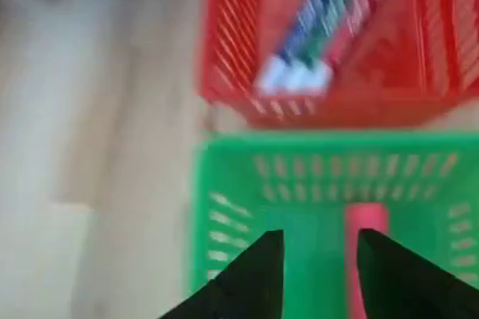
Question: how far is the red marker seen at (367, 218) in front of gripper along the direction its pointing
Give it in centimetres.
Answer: approximately 5.8 cm

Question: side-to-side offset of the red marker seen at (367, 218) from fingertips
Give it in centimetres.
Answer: right by 2.4 cm

